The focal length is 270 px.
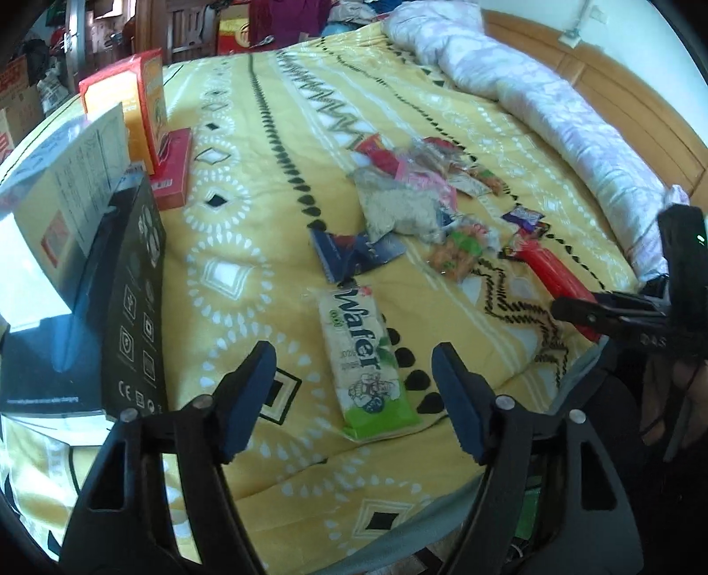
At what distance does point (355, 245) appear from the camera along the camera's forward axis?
0.728ft

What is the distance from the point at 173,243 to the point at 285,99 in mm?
396

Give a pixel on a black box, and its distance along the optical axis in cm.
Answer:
[133,301], 12.0 cm

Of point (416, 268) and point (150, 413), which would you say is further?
point (416, 268)

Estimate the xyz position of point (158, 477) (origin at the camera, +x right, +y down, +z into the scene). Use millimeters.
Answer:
(-57, 58, 49)

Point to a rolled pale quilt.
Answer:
(531, 97)

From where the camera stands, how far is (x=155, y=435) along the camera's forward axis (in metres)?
0.057

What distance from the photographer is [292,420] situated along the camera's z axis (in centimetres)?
14.0

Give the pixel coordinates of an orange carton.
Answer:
(142,106)

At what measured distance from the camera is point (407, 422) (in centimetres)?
14.3

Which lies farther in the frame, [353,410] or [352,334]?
[352,334]

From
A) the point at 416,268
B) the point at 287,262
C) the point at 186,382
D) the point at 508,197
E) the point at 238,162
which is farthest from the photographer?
the point at 508,197

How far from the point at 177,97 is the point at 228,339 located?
57.7cm

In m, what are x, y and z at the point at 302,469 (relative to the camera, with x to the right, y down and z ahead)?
(-0.027, 0.107, 0.127)

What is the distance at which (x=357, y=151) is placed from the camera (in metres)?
0.354

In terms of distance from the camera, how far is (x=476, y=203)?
1.063 feet

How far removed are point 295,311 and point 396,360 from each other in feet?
0.249

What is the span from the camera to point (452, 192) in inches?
12.02

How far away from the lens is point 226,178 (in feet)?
0.868

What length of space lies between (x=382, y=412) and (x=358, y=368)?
0.100 feet
